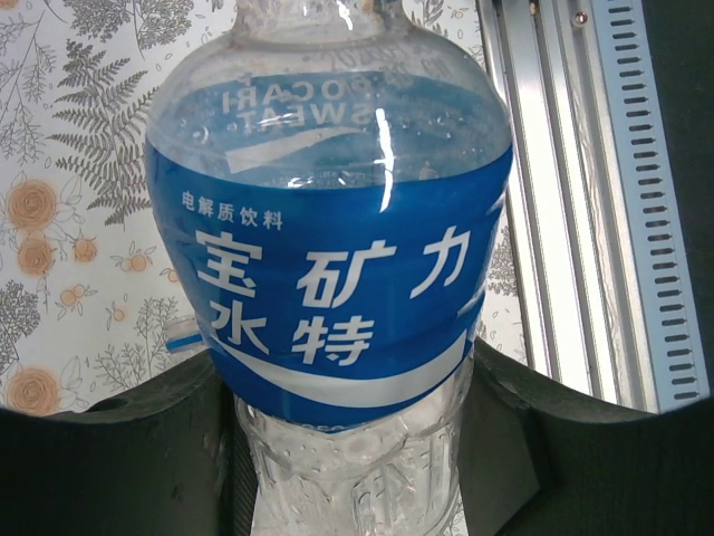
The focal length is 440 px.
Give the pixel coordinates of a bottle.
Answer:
(336, 279)

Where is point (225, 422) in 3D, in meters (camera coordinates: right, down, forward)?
(-0.028, 0.033, 0.094)

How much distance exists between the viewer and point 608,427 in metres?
0.04

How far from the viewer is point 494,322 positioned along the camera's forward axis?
13.14 inches

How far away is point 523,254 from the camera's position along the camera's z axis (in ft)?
1.11

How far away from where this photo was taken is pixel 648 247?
0.34 m

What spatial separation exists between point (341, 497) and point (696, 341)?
35.9 centimetres

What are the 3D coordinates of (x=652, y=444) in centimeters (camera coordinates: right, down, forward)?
(2.9, 1.7, 4.3)

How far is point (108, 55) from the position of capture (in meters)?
0.35

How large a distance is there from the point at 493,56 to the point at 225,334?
0.36 metres

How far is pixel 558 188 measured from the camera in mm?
341

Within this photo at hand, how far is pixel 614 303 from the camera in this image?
33.4cm

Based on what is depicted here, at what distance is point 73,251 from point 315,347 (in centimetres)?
35.1

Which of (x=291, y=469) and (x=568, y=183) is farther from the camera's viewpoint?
(x=568, y=183)

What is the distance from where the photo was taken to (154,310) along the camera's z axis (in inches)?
13.23

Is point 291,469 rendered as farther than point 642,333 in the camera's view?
No

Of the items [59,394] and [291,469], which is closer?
[291,469]

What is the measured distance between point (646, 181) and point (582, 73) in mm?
100
